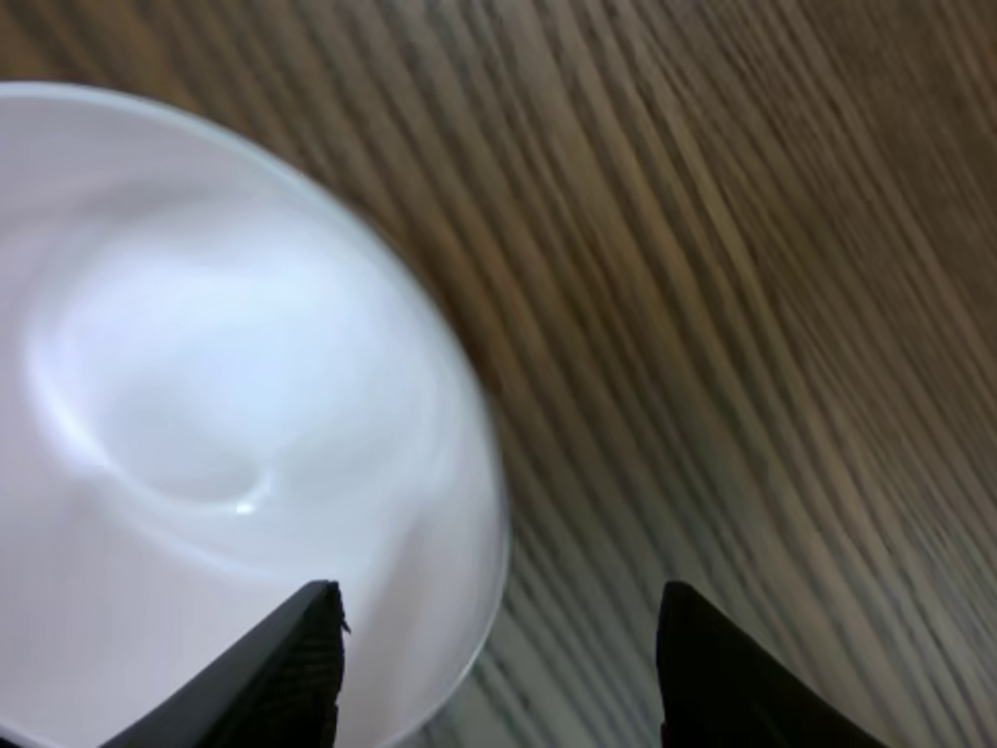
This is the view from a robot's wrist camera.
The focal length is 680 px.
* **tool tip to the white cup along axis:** 5.8 centimetres
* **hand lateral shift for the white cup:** Left by 7.5 centimetres
